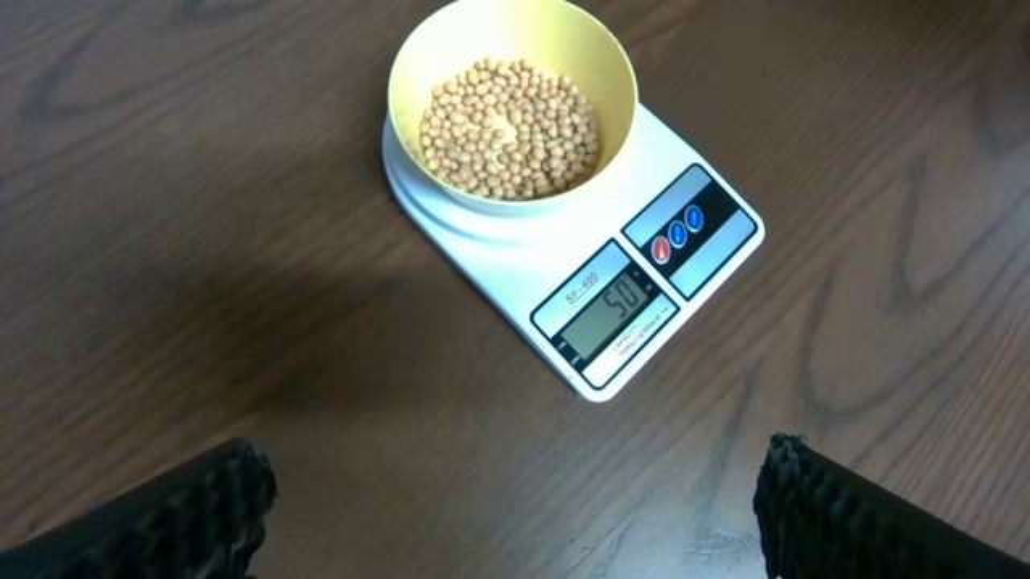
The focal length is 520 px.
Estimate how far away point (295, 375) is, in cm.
28.4
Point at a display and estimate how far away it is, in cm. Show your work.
Position in the image: (620, 299)
Opposite edges: (573, 346), (637, 286)
Apparent size = √((637 - 573)² + (346 - 286)²) = 88 px
True size ≈ 5.0 cm
Distance = focal length · true size / apparent size = 520 · 5.0 / 88 = 29.5 cm
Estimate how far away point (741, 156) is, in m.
0.339
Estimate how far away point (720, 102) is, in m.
0.352
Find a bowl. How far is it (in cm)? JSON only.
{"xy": [544, 31], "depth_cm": 28.8}
